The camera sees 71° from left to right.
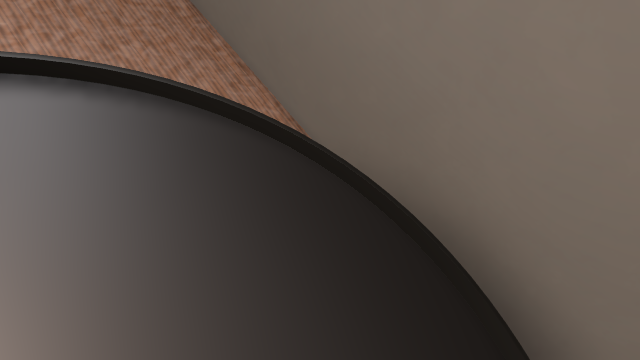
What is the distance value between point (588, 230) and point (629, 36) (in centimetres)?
49.7

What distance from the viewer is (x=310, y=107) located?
69.04 inches

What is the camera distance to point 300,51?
166.0 centimetres

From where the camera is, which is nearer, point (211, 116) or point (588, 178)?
point (211, 116)

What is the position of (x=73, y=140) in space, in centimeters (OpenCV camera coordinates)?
(-35.2, -5.6, 64.5)

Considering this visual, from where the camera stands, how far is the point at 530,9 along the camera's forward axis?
1.056 m

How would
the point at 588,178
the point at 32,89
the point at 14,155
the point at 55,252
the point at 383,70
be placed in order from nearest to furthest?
the point at 55,252, the point at 14,155, the point at 32,89, the point at 588,178, the point at 383,70

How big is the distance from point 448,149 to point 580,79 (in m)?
0.422

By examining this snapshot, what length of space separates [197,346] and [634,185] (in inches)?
40.88

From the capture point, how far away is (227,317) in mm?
588

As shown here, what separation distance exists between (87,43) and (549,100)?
1.578m

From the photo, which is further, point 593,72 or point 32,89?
point 593,72

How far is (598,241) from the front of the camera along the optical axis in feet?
3.864

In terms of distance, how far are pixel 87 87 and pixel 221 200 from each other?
0.905ft

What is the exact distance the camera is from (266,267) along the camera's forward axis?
645 mm

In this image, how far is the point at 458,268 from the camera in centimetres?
72.3

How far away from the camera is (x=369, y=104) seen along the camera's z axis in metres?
1.533

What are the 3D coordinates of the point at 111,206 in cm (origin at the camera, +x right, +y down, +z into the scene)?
(-28.3, 3.6, 61.3)

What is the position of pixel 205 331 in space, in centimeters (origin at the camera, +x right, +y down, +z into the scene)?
(-14.4, 19.1, 56.9)

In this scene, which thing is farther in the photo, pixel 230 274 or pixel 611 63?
pixel 611 63

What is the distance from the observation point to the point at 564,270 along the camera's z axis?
1.283m

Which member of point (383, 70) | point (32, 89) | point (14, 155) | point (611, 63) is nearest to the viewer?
point (14, 155)

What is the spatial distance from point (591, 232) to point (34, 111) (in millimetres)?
1260
